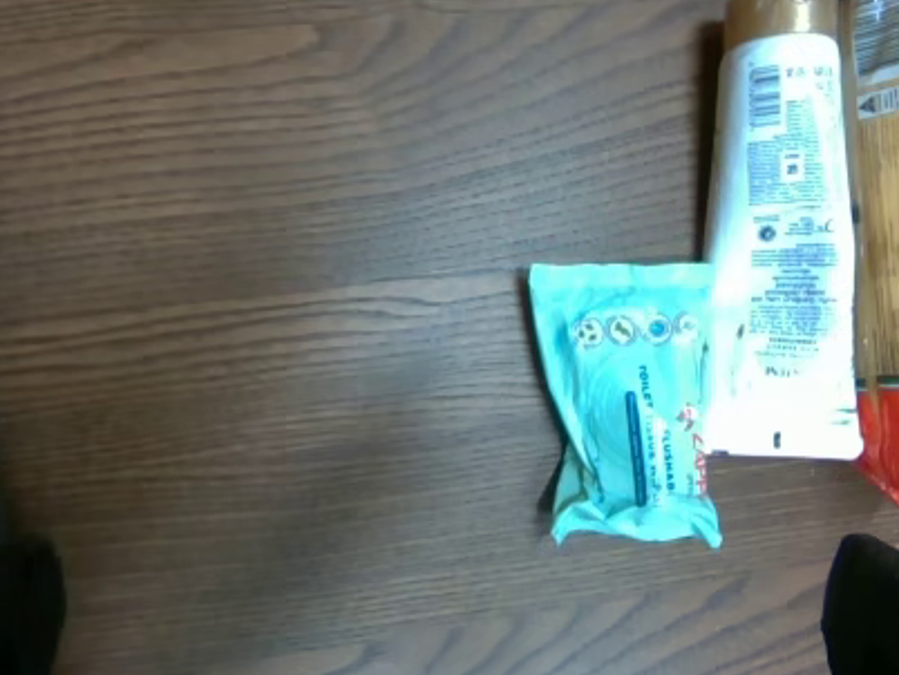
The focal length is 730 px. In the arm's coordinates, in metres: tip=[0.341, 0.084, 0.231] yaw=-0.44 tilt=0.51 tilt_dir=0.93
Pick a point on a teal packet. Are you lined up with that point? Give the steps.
Teal packet: pixel (620, 314)
Spot straight below the gripper: (373, 414)
Gap right in the image ≈ 0.108 m
Gap up in the image ≈ 0.046 m
Image right, in the arm's axes = (cos(yaw), sin(yaw)) = (cos(-0.44), sin(-0.44)) = (0.905, -0.426)
Image up, in the arm's axes = (-sin(yaw), cos(yaw)) = (0.426, 0.905)
Move = gap right * image right + gap up * image up = 0.108 * (0.905, -0.426) + 0.046 * (0.426, 0.905) = (0.117, -0.004) m
Target = tip + move = (0.341, 0.084) + (0.117, -0.004) = (0.458, 0.080) m
Distance to move = sqrt(0.117^2 + (-0.004)^2) = 0.117 m
Lined up (within 0.02 m)? 0.117 >= 0.02, so no
